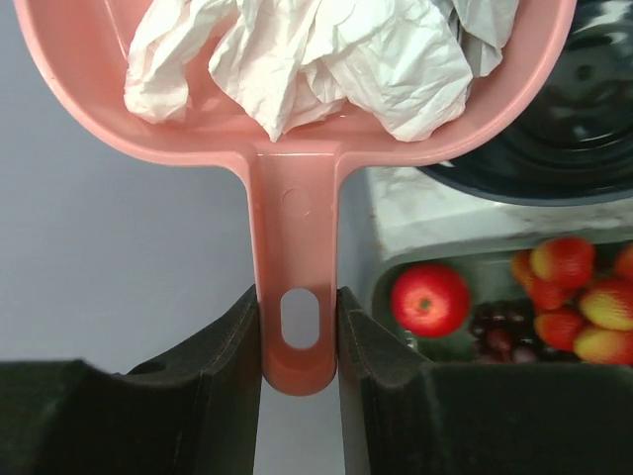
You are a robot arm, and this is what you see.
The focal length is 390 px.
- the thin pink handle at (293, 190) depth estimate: 11.4 cm.
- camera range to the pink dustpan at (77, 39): 11.0 cm.
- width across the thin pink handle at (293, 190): 2.5 cm.
